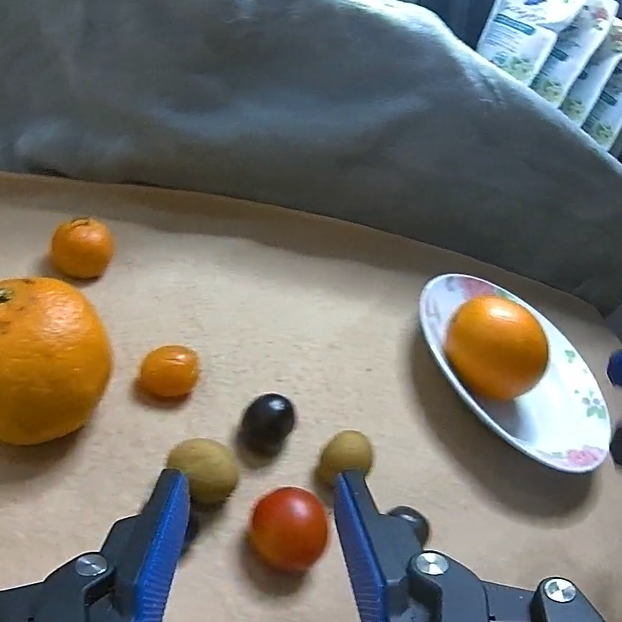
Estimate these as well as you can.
Point to a red cherry tomato, then give the depth in millimetres. If it isn't there, say "n/a". (x=289, y=527), 151 millimetres
Locate a big orange and estimate the distance from the camera (millimetres). If it isn't there, say "n/a". (x=27, y=359), 138 millimetres
Is a flowered plate visible? True or false? True
Find a dark grape-like fruit. Give the pixel, then the depth in millimetres. If it isn't there, say "n/a". (x=267, y=422), 188 millimetres
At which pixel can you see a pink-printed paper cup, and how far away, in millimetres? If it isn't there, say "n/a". n/a
